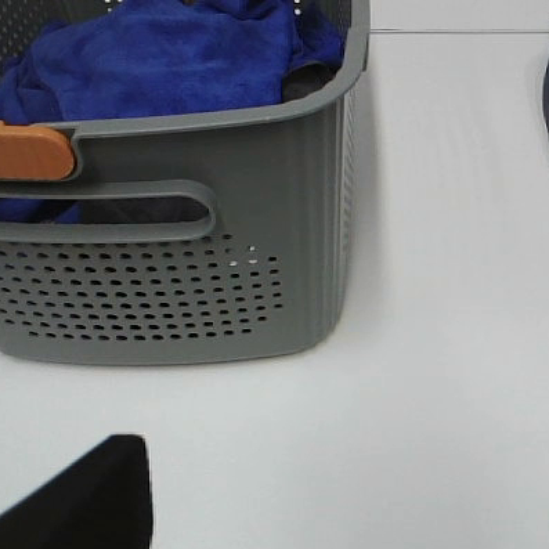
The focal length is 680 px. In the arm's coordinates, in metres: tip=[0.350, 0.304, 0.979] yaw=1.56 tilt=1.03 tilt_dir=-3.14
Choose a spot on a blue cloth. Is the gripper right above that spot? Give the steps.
Blue cloth: at (154, 62)
Spot straight below the gripper: below the image
Gap right in the image ~ -0.136 m
Gap up in the image ~ 0.363 m
Image right, in the arm's axes = (cos(yaw), sin(yaw)) = (cos(1.56), sin(1.56)) = (0.011, 1.000)
Image up, in the arm's axes = (-sin(yaw), cos(yaw)) = (-1.000, 0.011)
Move = gap right * image right + gap up * image up = -0.136 * (0.011, 1.000) + 0.363 * (-1.000, 0.011) = (-0.364, -0.132) m
Goal = tip + move = (0.350, 0.304) + (-0.364, -0.132) = (-0.014, 0.172) m
Length of the move = sqrt((-0.364)**2 + (-0.132)**2) = 0.387 m
Lined up (within 0.02 m)? 0.387 >= 0.02, so no
